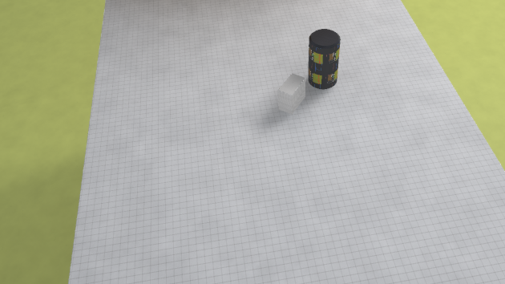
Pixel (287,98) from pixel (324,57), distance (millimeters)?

Approx. 116 millimetres

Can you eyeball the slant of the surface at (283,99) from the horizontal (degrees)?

Approx. 90°

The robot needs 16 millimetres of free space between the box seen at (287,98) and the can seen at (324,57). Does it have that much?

Yes

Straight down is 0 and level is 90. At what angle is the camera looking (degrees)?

Approx. 41°

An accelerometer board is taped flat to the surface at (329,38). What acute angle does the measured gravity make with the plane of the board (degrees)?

Approx. 90°

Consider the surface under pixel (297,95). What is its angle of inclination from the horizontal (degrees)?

Approx. 89°

